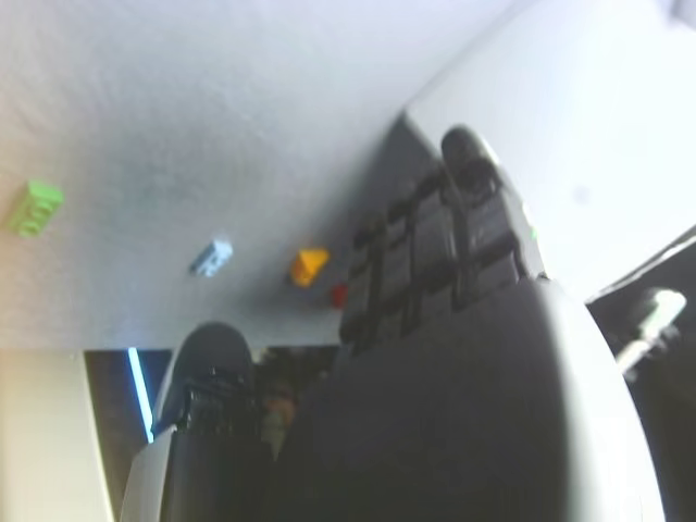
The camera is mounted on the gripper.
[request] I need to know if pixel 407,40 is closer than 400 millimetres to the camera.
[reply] Yes
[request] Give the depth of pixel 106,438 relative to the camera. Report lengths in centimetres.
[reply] 47.9 centimetres
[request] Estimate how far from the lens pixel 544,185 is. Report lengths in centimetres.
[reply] 20.1 centimetres
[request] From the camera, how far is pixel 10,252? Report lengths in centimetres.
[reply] 21.1 centimetres
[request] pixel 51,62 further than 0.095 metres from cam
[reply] Yes
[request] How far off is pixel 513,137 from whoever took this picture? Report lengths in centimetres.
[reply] 21.6 centimetres
